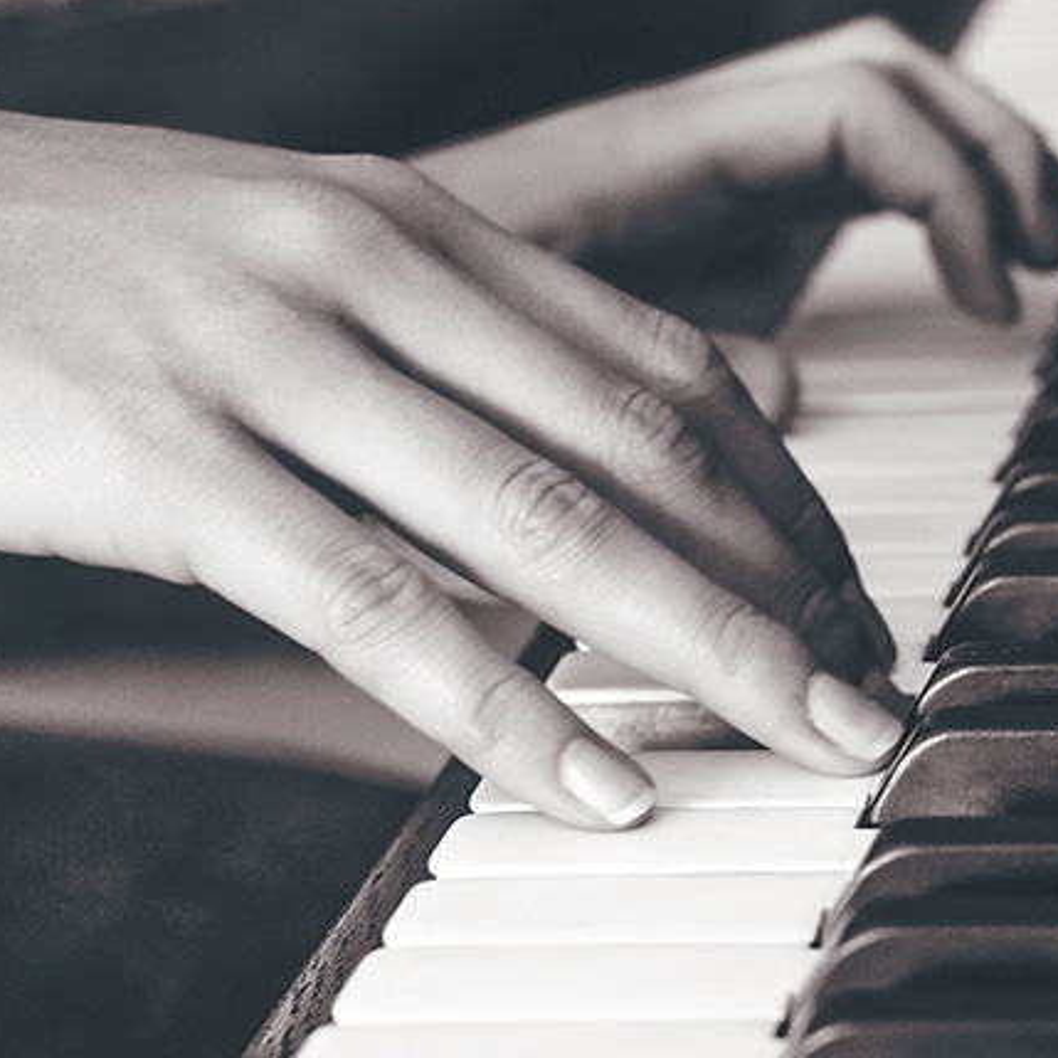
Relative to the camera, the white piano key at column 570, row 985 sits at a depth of 0.39 m.
